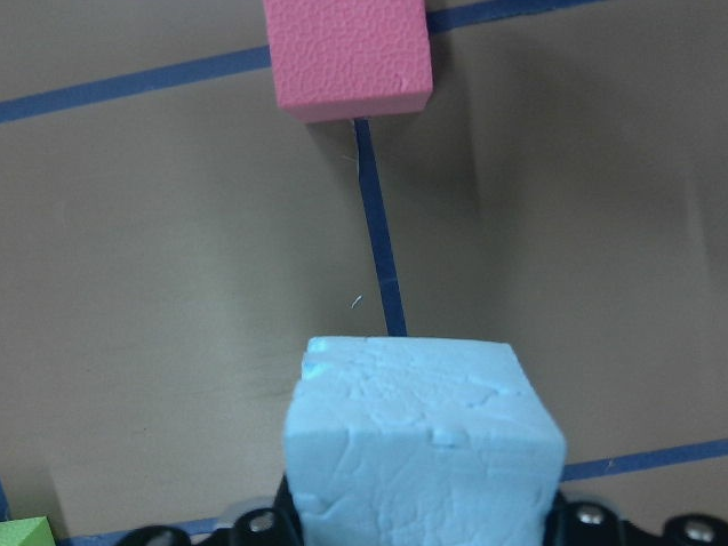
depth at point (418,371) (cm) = 13.5
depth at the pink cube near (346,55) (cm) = 19.4
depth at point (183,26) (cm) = 25.3
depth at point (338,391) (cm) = 12.5
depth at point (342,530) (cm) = 11.3
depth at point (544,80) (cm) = 25.2
